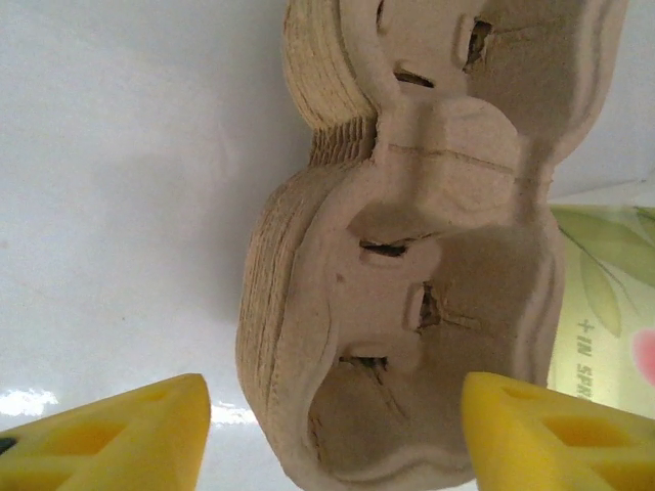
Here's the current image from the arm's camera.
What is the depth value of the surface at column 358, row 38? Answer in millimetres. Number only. 100
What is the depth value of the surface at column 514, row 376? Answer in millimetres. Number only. 135
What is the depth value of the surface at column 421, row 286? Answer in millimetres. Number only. 162
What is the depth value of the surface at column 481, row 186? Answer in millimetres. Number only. 122
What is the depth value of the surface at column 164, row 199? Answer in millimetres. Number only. 162
